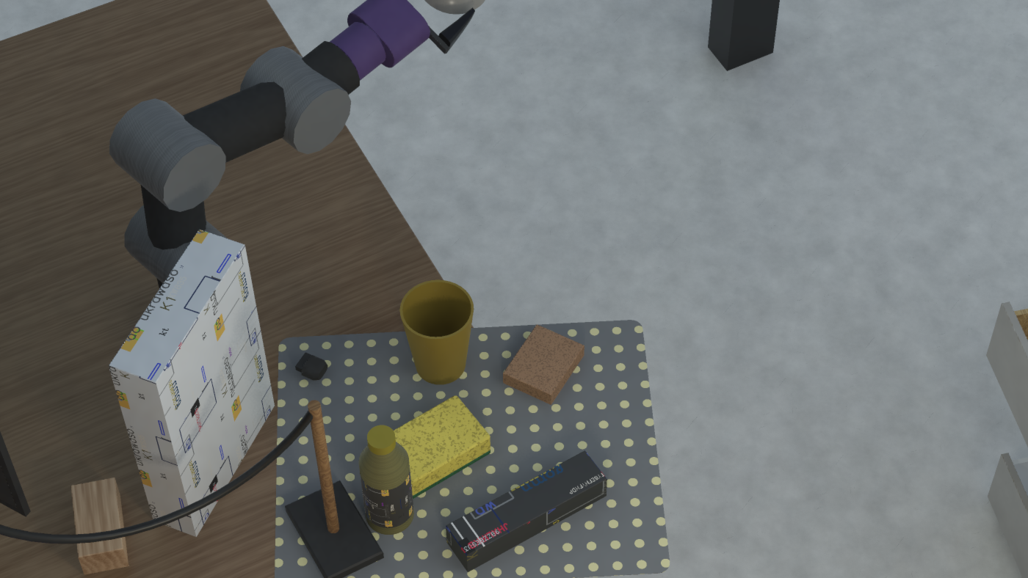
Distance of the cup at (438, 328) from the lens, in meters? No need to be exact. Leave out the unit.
2.4
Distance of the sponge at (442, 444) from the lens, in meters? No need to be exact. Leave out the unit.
2.3
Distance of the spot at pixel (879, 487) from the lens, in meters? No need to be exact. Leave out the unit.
3.4
